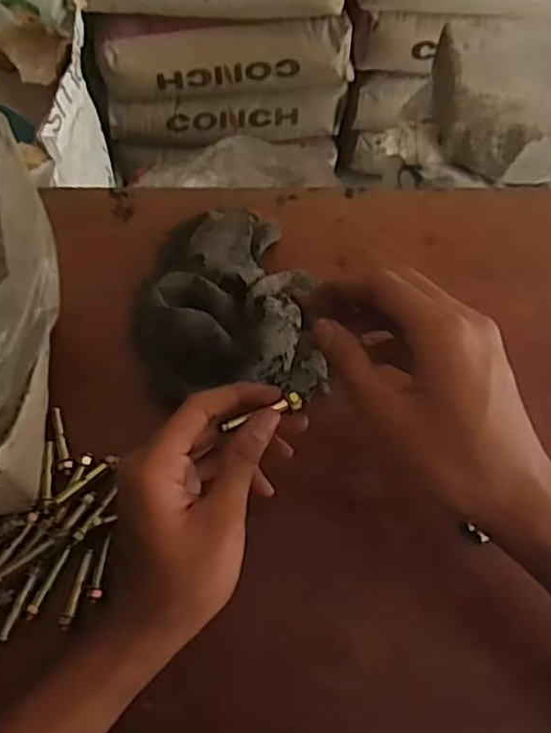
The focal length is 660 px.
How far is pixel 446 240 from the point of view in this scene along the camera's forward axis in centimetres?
51.0

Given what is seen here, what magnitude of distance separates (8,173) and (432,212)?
31.2 cm

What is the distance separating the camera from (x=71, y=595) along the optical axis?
0.371 meters

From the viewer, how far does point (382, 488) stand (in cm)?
41.3

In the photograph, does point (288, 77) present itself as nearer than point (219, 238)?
No

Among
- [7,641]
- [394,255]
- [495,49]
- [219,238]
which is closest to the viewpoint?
[7,641]

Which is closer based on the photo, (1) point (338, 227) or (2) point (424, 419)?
(2) point (424, 419)

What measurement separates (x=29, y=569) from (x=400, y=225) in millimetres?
360

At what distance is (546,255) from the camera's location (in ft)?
1.653

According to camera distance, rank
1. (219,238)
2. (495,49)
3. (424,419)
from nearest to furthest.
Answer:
(424,419) → (219,238) → (495,49)

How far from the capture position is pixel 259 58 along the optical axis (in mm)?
1044

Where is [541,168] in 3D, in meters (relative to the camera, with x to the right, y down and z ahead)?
(0.297, -0.220, 0.769)

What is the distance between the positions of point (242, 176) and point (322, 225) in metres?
0.475

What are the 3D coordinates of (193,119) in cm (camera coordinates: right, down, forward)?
(-14.3, -42.3, 113.8)

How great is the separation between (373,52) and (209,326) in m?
0.854

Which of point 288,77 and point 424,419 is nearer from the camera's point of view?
point 424,419

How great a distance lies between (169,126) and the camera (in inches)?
44.76

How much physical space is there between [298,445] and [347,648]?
12.3 centimetres

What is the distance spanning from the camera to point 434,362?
307 millimetres

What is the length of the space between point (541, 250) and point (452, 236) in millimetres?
65

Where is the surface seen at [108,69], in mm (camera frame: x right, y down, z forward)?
(-261, -463, 1030)

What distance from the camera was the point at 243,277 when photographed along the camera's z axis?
434 millimetres

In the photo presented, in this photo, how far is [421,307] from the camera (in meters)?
0.312
